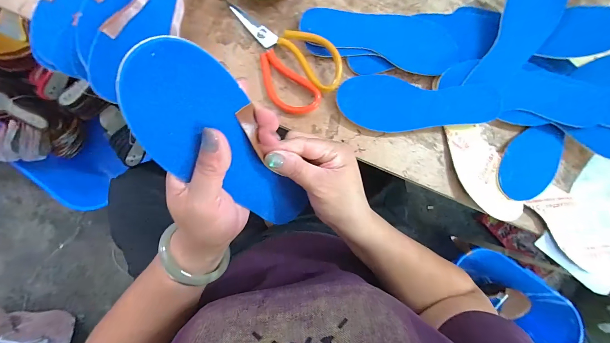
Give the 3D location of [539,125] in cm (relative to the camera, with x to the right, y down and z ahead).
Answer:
(33.7, -6.7, 37.9)

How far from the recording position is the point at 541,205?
368mm

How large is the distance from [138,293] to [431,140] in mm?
412

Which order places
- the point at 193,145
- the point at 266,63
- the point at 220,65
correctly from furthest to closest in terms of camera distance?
the point at 266,63
the point at 193,145
the point at 220,65

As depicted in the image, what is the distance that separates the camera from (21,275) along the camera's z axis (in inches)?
38.09

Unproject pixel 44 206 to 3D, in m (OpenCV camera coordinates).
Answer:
(-0.965, 0.128, 0.978)

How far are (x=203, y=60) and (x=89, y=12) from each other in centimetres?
23.9

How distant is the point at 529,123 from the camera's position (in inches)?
14.88

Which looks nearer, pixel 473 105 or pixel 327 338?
pixel 327 338

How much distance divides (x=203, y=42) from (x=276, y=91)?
0.119 meters

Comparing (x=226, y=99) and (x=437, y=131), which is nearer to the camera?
(x=226, y=99)

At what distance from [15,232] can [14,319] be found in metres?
0.327

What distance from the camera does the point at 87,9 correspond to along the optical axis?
28.2 centimetres

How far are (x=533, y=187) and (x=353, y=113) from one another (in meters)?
0.271

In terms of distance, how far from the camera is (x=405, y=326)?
0.207 meters

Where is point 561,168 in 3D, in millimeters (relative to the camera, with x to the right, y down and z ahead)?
(372, -4, 382)

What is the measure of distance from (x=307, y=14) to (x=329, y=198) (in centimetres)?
27.5

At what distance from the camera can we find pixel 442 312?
318 millimetres

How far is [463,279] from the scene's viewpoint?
0.343 metres

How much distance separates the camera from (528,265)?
952 millimetres

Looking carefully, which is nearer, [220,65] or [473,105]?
[220,65]

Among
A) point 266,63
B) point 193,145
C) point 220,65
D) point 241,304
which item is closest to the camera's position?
point 220,65

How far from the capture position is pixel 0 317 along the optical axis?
81.9 cm
